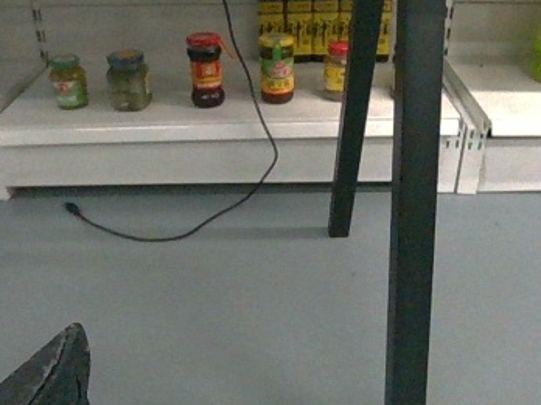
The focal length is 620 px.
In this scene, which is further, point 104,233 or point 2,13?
point 2,13

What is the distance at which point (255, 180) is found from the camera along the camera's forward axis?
1245 mm

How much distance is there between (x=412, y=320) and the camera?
0.61 m

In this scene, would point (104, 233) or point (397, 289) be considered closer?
point (397, 289)

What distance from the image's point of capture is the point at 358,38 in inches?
33.84

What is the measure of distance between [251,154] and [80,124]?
1.083ft

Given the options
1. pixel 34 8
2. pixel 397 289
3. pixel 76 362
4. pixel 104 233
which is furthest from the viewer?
pixel 34 8

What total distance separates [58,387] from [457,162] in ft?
4.03

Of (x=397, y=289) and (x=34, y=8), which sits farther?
(x=34, y=8)

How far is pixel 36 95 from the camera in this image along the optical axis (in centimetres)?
132.9

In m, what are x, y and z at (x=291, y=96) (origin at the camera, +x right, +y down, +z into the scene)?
(0.042, -0.214, 1.257)

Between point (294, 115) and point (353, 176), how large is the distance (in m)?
0.23

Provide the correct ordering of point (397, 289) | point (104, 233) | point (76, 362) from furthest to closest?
point (104, 233) → point (397, 289) → point (76, 362)

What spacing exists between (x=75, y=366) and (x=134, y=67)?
115.2cm

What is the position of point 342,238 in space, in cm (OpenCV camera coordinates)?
(13.2, 6.6, 114.4)

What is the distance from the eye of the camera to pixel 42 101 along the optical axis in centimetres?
129.4

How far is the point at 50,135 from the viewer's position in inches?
46.81

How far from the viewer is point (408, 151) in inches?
21.91

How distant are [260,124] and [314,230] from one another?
0.23 m

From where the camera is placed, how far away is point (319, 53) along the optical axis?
4.767 feet

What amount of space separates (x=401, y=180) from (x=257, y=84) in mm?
817

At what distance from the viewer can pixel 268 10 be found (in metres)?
1.39

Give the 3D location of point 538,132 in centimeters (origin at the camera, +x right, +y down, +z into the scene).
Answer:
(51.0, -13.4, 117.2)
